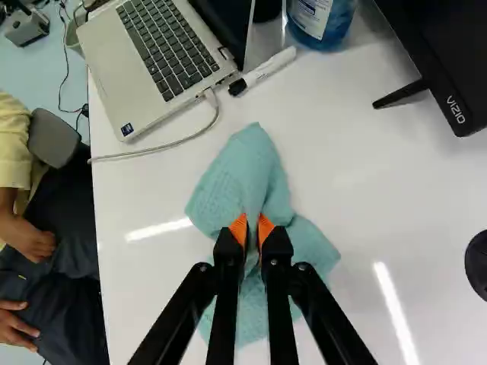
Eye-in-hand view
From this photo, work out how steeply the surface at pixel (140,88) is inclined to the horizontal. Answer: 1 degree
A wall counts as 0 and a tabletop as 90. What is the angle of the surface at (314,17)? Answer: 1 degree
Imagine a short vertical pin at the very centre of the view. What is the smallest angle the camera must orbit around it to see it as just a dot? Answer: 17 degrees
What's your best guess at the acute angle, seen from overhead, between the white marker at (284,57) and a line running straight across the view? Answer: 31 degrees
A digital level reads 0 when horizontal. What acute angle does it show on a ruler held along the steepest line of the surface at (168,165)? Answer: 0 degrees
